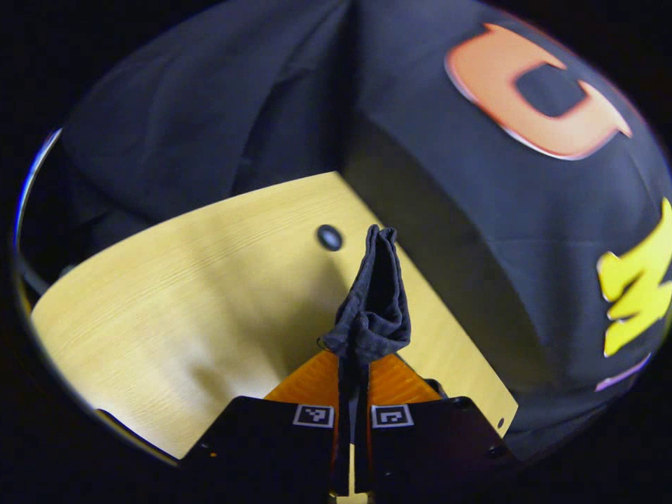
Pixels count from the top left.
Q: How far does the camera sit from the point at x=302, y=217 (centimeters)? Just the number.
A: 38.8
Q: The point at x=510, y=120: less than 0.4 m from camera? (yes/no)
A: yes
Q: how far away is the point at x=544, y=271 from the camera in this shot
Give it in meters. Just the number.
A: 0.213
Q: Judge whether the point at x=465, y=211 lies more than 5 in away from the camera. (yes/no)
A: yes
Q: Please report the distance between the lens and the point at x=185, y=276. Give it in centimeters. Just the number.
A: 24.2
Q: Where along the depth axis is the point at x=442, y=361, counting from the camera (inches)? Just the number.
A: 14.6
